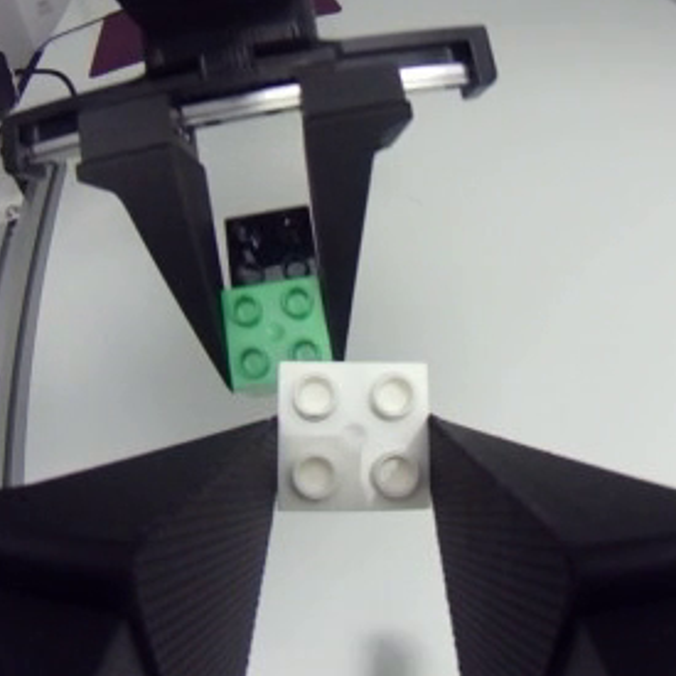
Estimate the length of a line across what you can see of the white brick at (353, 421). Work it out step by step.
Actual span ≈ 3.1 cm
Opposite edges: (353, 362), (353, 510)
Span in the image = 510 − 362 = 148 px
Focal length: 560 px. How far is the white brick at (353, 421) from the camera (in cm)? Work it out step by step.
Distance from the camera = focal length × actual span / span in the image = 560 × 3.1 / 148 = 11.7 cm
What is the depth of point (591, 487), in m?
0.06
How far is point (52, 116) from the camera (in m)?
0.15
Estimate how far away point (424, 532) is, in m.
0.28
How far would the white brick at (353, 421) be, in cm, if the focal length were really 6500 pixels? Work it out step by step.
Distance from the camera = focal length × actual span / span in the image = 6500 × 3.1 / 148 = 136.1 cm
